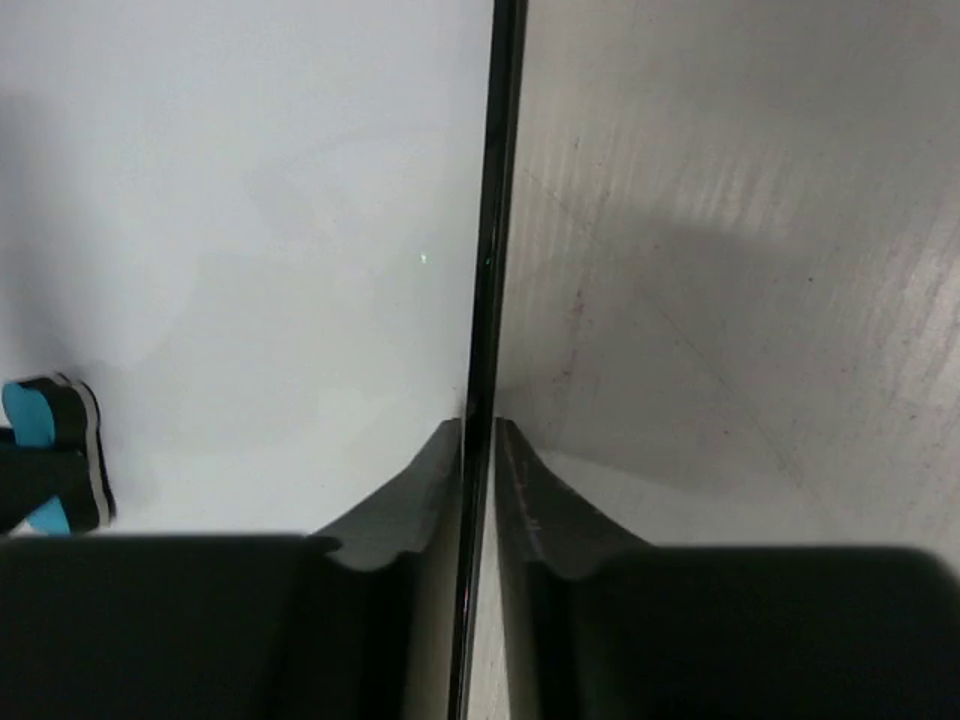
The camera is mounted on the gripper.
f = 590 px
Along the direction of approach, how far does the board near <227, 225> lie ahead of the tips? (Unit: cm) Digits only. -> 7.6
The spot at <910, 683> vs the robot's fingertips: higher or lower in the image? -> lower
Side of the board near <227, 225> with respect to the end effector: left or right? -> left
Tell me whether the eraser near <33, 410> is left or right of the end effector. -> left
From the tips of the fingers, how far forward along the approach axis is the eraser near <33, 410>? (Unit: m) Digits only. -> 0.056
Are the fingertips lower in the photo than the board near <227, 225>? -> yes
